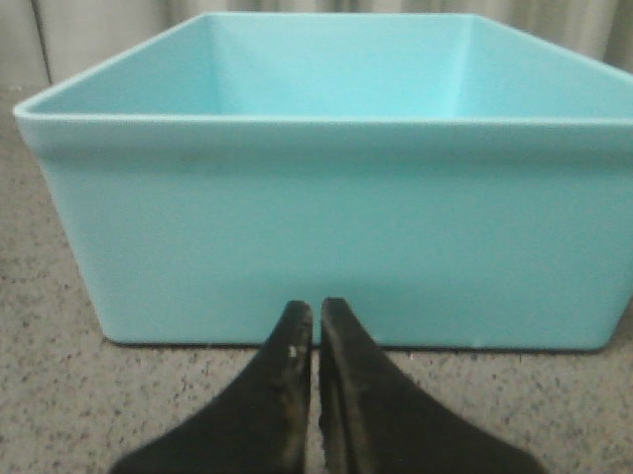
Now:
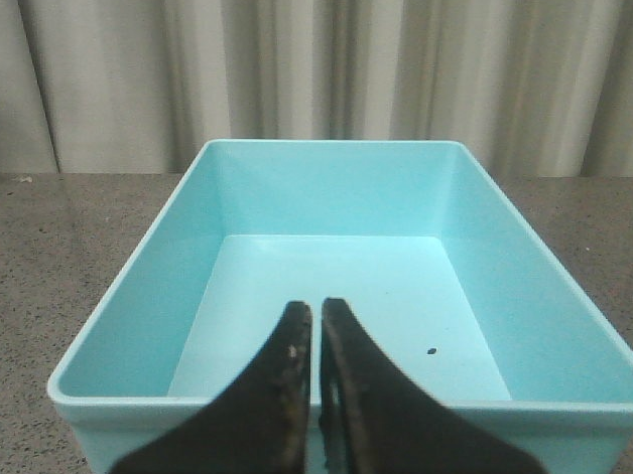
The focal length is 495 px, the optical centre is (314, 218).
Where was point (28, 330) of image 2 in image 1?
[12, 193]
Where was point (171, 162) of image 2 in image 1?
hidden
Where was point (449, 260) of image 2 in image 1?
hidden
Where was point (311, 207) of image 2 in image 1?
[315, 93]
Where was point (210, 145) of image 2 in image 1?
[202, 18]
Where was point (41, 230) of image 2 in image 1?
hidden
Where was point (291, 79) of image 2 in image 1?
out of view
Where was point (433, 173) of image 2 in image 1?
[445, 51]
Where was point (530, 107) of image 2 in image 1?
[544, 17]
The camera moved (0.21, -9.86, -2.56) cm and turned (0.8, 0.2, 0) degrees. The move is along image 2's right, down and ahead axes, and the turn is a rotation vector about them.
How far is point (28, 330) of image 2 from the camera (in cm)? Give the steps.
In image 1: (12, 193)
Lens distortion: small
With the camera's turn undone = (12, 193) rotated by (-0.8, -0.2, 0) degrees = (10, 200)
Disparity in y = 200 - 330 = -130 px
Pixels from centre = 200 - 218 = -18 px
Depth = (focal length * move down - pixels from centre * move ahead) / disparity = (495 * (-9.86) - (-18) * (-2.56)) / (-130) = (-4880.7 - 46.08) / (-130) = -4926.78 / (-130) = 37.9 cm
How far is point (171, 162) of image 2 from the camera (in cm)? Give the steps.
In image 1: hidden, so can't triangulate
Depth by eye ≈ 65.9 cm
